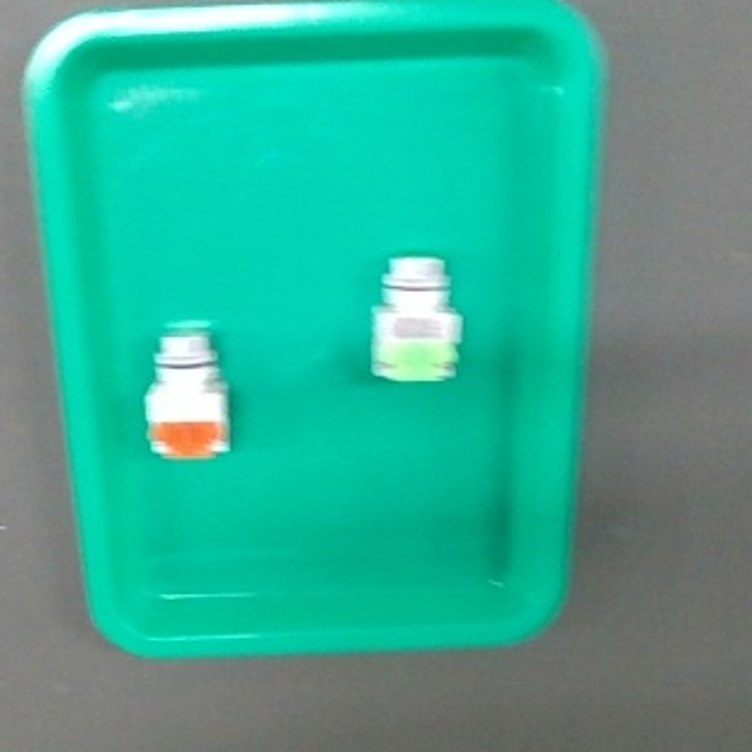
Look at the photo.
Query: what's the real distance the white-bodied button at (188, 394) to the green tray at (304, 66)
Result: 0.168 meters.
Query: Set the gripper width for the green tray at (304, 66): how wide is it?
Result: 0.265 meters.
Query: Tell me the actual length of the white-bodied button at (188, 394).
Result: 0.069 meters.
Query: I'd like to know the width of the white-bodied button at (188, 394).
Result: 0.041 meters.
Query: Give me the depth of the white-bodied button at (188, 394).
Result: 0.479 meters.
